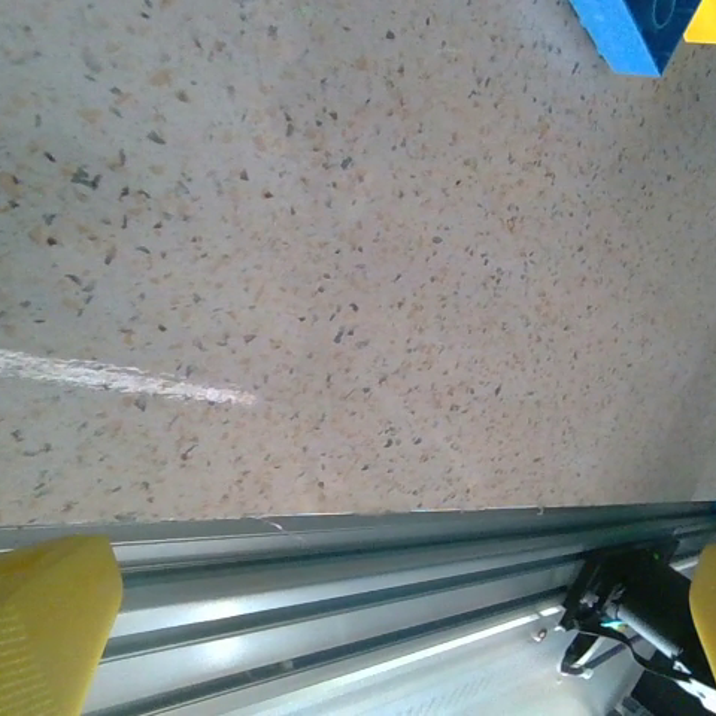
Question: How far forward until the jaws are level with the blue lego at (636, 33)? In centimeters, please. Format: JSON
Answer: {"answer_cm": 14.6}

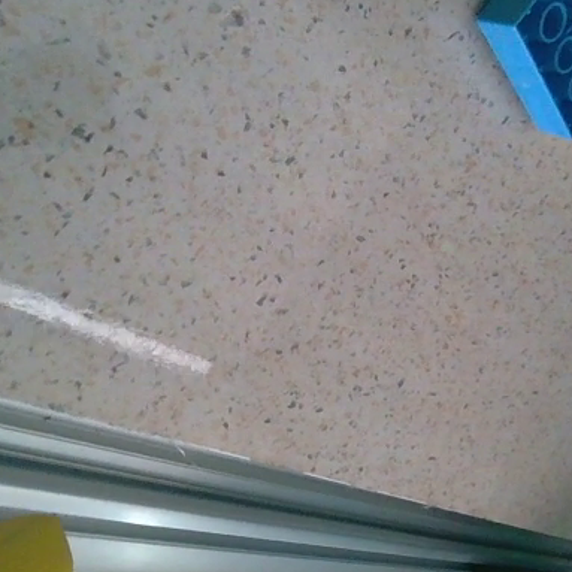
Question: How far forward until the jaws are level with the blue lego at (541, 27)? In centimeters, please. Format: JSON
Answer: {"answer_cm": 16.7}

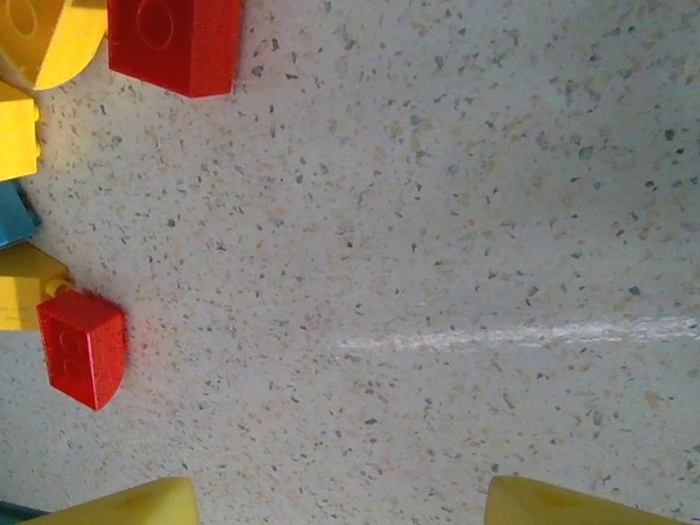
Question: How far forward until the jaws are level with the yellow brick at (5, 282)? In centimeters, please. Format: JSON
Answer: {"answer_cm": 13.8}

